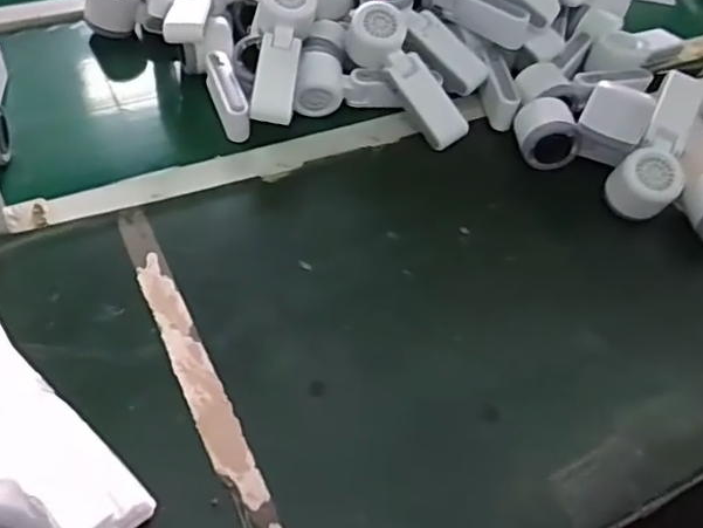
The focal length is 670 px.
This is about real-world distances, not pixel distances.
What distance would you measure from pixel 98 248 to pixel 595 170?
1.592 ft

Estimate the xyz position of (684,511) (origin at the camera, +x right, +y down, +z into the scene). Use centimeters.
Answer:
(51.5, 38.1, 108.1)

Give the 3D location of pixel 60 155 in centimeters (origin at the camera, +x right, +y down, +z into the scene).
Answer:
(-30.5, -11.4, 69.0)

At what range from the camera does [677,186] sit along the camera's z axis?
2.085 ft

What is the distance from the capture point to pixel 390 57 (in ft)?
2.266

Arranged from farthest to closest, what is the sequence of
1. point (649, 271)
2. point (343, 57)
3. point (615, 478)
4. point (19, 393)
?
point (343, 57) → point (649, 271) → point (615, 478) → point (19, 393)

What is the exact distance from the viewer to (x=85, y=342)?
50.5 cm

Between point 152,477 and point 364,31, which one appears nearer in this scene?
point 152,477

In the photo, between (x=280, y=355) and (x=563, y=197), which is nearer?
(x=280, y=355)

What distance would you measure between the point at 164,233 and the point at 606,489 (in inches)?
15.87

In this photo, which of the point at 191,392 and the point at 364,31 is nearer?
the point at 191,392

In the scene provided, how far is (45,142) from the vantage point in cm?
69.6

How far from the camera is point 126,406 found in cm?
48.0

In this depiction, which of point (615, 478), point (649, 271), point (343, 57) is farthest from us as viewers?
point (343, 57)

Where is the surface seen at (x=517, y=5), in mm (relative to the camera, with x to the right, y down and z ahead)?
(179, -281, 728)

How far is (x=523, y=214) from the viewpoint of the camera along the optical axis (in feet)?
2.302

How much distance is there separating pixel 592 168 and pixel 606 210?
45 mm

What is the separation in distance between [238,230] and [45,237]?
0.163 m

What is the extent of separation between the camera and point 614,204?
2.193ft

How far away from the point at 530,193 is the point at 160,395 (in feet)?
1.397

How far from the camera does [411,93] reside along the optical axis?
692mm

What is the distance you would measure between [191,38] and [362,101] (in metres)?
0.188

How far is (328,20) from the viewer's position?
2.385 ft
